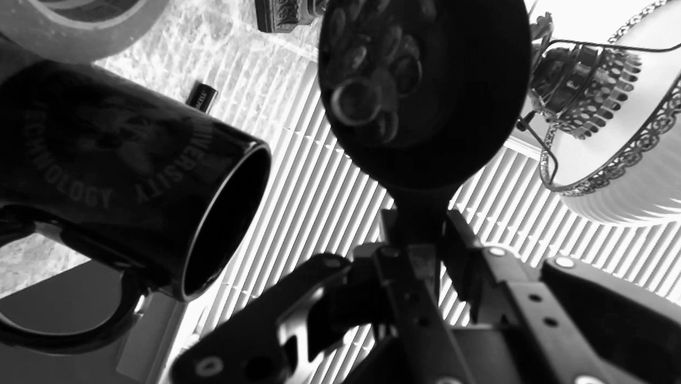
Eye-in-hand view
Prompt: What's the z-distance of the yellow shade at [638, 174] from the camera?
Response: 28.0 centimetres

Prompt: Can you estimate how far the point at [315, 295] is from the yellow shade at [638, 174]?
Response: 28.2 centimetres

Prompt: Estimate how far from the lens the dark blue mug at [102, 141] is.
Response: 15.2 centimetres

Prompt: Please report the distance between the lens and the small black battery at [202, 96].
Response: 30.0 centimetres

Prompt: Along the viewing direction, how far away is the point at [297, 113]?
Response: 67.5 centimetres

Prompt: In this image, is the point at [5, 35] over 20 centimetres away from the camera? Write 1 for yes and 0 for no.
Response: 0

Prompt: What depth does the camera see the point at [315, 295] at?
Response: 10.5 centimetres

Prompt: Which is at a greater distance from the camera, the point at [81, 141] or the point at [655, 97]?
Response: the point at [655, 97]

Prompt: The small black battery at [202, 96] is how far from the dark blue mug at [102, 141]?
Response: 15.8 centimetres

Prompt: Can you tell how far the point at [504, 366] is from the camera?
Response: 8.3 centimetres

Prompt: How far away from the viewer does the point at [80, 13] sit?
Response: 15.6 centimetres

